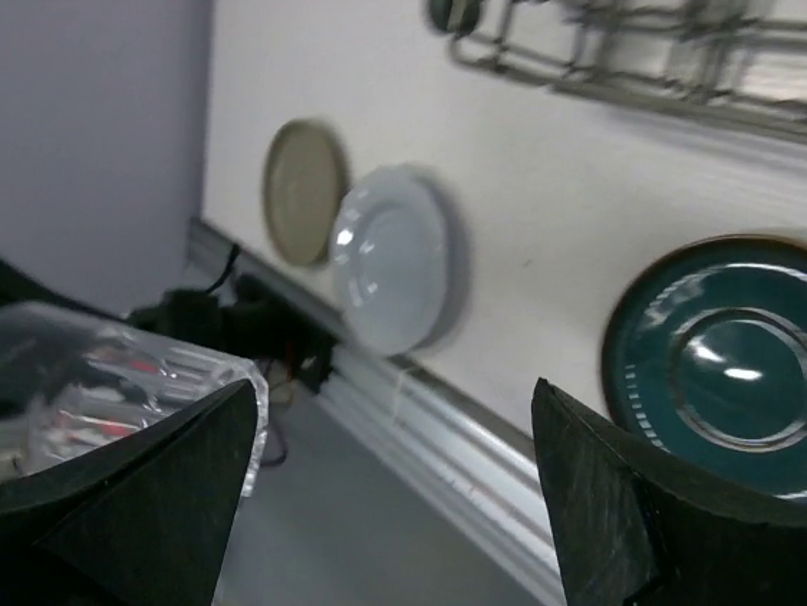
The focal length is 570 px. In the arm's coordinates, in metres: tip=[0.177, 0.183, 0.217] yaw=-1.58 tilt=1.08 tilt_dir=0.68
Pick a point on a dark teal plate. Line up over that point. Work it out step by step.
Dark teal plate: pixel (731, 352)
Where the gripper would land: (719, 326)
Error right in the picture ≈ 0.006 m
Error up in the picture ≈ -0.012 m
Picture right, in the arm's axes = (cos(yaw), sin(yaw)) = (cos(-1.58), sin(-1.58)) = (-0.009, -1.000)
Picture up, in the arm's axes = (-sin(yaw), cos(yaw)) = (1.000, -0.009)
Move = error right × picture right + error up × picture up = 0.006 × (-0.009, -1.000) + (-0.012) × (1.000, -0.009) = (-0.012, -0.006) m
Target = tip + move = (0.177, 0.183) + (-0.012, -0.006) = (0.165, 0.177) m
Length of the move = √((-0.012)² + (-0.006)²) = 0.013 m
Lined up already (within 0.02 m)? 0.013 < 0.02, so yes
